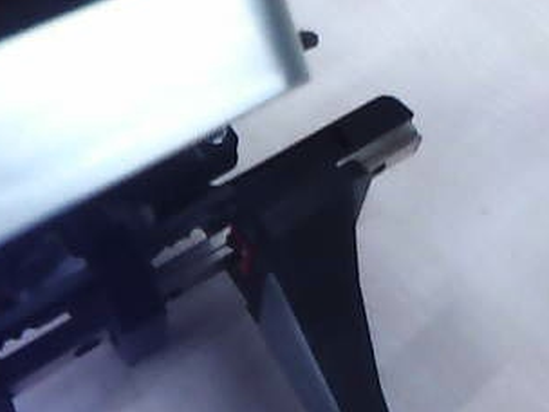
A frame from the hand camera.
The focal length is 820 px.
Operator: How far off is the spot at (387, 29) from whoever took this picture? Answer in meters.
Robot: Roughly 0.299 meters.
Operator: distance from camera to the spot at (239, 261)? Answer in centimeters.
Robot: Roughly 20.2 centimeters.
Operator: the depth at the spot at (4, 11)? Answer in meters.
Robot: Roughly 0.098 meters.
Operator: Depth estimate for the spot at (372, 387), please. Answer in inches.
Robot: Roughly 6.9 inches.
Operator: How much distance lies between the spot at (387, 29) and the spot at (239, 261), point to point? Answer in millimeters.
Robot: Roughly 134 millimeters.
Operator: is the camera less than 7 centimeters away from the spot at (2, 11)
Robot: No.
